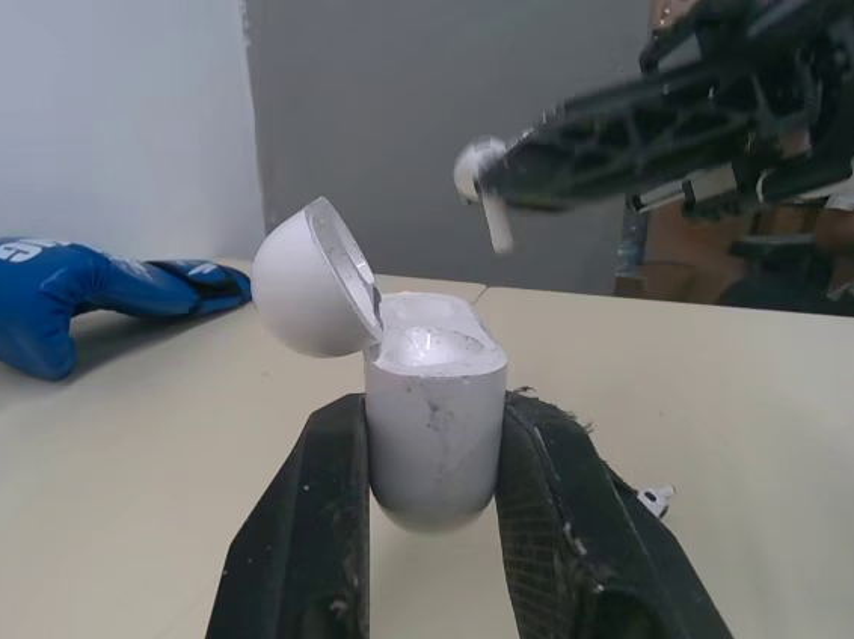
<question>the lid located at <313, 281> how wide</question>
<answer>0.8 in.</answer>
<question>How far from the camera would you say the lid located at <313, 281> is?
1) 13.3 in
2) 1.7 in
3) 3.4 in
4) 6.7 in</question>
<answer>3</answer>
